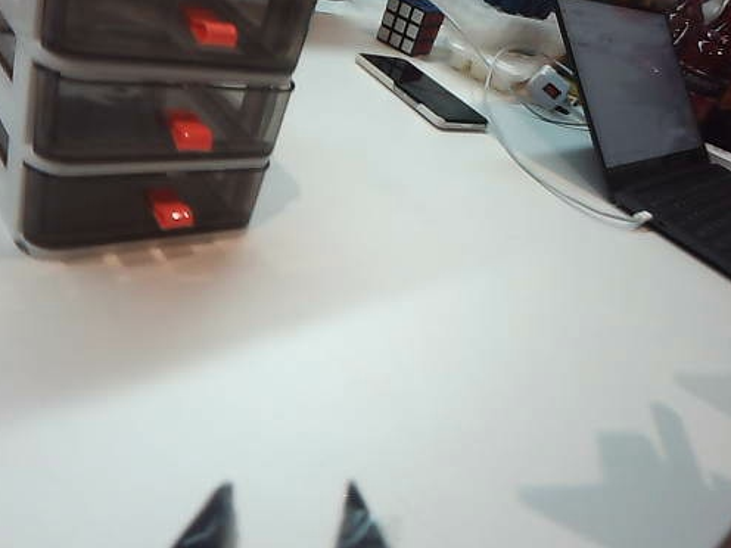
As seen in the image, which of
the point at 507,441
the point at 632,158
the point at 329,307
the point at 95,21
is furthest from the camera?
the point at 632,158

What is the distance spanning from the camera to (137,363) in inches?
11.96

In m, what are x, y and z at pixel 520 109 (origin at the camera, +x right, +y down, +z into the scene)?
(0.195, -0.206, 0.833)

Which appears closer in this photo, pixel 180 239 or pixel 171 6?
pixel 171 6

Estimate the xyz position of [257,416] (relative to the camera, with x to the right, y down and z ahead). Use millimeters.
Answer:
(-49, 64, 302)

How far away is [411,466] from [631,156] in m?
0.53

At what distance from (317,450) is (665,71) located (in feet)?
2.44

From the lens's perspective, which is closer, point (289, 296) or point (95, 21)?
point (95, 21)

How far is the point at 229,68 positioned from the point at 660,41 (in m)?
0.71

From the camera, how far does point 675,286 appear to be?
56.0 centimetres

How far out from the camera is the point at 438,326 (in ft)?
1.32

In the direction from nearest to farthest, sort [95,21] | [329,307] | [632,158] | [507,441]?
[95,21] < [507,441] < [329,307] < [632,158]

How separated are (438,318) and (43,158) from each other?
9.18 inches

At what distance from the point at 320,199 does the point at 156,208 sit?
15.5 cm

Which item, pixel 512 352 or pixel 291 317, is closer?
pixel 291 317

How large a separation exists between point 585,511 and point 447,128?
0.45m

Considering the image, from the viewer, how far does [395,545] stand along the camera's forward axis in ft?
0.90

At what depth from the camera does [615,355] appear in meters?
0.44

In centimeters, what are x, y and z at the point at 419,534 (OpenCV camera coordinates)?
(2.2, 10.7, 28.2)

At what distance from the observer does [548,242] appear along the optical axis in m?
0.55

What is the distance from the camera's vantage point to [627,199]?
0.66 metres

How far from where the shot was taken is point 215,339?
1.088 feet

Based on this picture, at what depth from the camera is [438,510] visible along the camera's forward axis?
0.967ft
